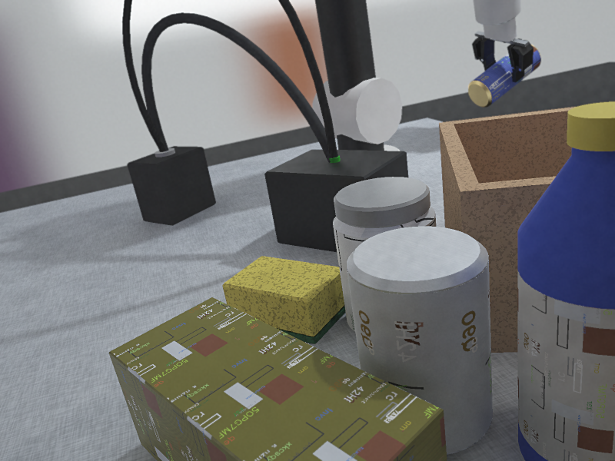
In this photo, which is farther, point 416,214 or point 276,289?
point 276,289

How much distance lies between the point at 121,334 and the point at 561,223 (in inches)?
14.88

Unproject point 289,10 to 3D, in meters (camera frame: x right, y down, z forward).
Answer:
(-0.017, -0.211, 0.502)

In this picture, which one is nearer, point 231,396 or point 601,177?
point 601,177

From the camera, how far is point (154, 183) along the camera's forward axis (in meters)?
0.695

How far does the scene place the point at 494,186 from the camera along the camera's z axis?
12.66 inches

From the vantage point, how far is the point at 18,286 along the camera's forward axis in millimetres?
599

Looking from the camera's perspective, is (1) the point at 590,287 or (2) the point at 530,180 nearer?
(1) the point at 590,287

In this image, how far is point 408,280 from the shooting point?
9.88 inches

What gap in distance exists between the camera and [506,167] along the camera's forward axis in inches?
19.57

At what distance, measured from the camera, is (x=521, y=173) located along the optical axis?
0.497m

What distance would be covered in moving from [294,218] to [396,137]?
1.551 ft

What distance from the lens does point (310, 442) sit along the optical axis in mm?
216

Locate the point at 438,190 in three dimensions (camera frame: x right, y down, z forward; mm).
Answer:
(169, -51, 678)

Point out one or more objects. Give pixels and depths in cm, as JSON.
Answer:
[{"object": "can", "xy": [497, 81], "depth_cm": 89.9}, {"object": "sponge", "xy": [289, 296], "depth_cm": 40.0}]

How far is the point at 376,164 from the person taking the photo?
52.6cm

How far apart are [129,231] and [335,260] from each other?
0.327 metres

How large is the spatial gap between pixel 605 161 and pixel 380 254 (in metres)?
0.114
